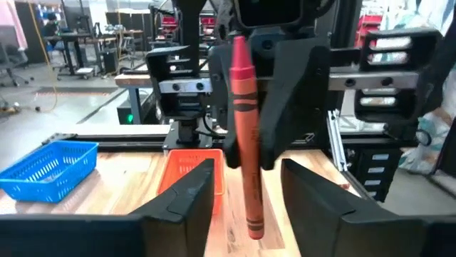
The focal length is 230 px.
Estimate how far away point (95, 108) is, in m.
3.37
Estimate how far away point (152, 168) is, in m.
0.54
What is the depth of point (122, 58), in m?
5.13
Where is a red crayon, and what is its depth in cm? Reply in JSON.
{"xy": [244, 135], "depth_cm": 9.1}
